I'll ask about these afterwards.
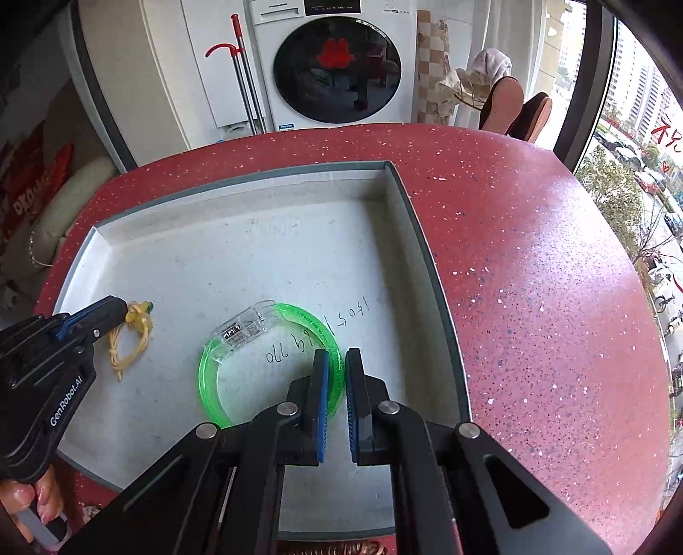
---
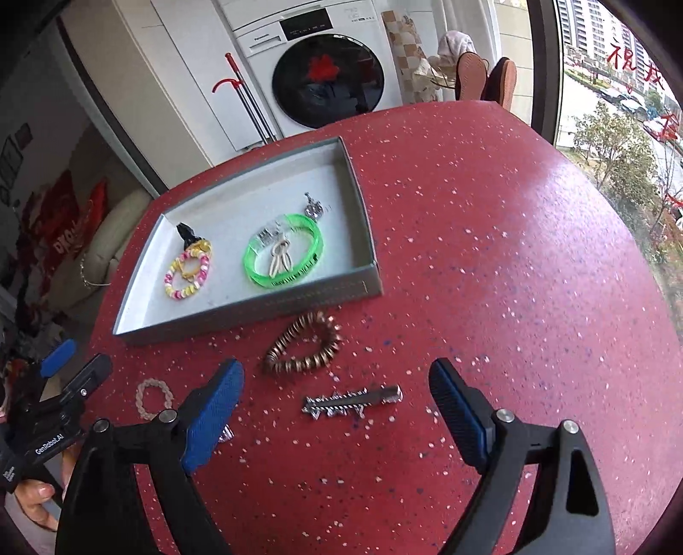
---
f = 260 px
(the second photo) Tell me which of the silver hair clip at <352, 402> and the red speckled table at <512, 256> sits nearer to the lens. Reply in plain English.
Weighing the silver hair clip at <352, 402> against the red speckled table at <512, 256> for camera distance, the nearer is the silver hair clip.

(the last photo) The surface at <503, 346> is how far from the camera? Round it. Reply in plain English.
Looking through the camera, the surface at <503, 346> is about 15 centimetres away.

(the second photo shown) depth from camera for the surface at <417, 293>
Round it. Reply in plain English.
The surface at <417, 293> is at a depth of 19 centimetres.

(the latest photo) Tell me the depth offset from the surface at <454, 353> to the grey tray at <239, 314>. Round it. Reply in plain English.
The front-to-back separation from the surface at <454, 353> back to the grey tray at <239, 314> is 4 centimetres.

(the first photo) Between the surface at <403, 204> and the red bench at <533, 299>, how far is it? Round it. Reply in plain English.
A straight line from the red bench at <533, 299> to the surface at <403, 204> would be 12 centimetres long.

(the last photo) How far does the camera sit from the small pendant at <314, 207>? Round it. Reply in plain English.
Looking through the camera, the small pendant at <314, 207> is about 26 centimetres away.

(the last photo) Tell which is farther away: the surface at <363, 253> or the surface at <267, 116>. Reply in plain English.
Of the surface at <363, 253> and the surface at <267, 116>, the one farther from the camera is the surface at <267, 116>.

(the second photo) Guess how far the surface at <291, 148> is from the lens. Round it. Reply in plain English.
The estimated depth of the surface at <291, 148> from the camera is 39 centimetres.

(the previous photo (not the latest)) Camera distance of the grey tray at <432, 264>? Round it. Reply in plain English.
In camera coordinates, the grey tray at <432, 264> has a depth of 12 centimetres.

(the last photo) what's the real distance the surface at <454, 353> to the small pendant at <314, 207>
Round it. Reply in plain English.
Measured point to point, the surface at <454, 353> and the small pendant at <314, 207> are 19 centimetres apart.

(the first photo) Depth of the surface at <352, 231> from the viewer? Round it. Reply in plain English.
Measured from the camera, the surface at <352, 231> is 18 centimetres away.

